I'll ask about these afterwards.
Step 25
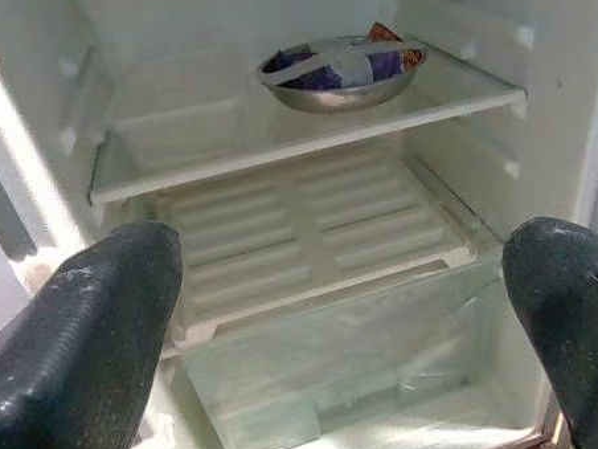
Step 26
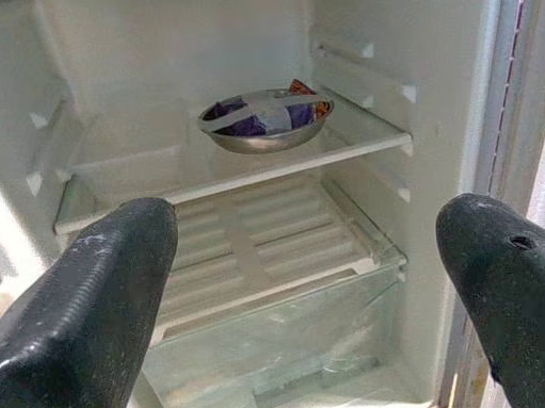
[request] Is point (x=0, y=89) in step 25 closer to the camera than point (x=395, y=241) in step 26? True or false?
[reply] True.
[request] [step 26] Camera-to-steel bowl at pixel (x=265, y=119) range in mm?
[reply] 495 millimetres.
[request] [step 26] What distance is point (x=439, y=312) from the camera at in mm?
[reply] 536 millimetres.
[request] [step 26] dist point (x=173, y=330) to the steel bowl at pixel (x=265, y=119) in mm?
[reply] 264 millimetres.
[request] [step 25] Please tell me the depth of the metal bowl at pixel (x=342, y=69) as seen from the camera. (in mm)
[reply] 492 millimetres.
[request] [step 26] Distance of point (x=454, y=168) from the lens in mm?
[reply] 429 millimetres.
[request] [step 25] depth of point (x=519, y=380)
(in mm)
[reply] 626 millimetres.
